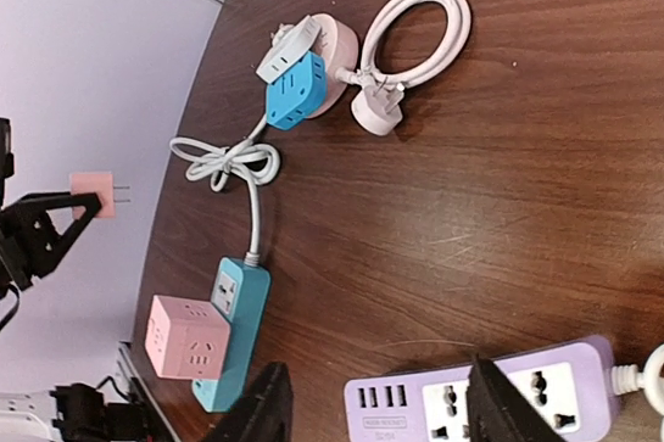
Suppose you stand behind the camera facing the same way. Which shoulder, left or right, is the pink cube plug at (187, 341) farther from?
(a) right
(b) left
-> a
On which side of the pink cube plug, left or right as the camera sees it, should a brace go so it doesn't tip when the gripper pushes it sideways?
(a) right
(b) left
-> b
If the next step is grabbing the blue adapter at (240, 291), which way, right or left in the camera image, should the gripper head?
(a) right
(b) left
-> b
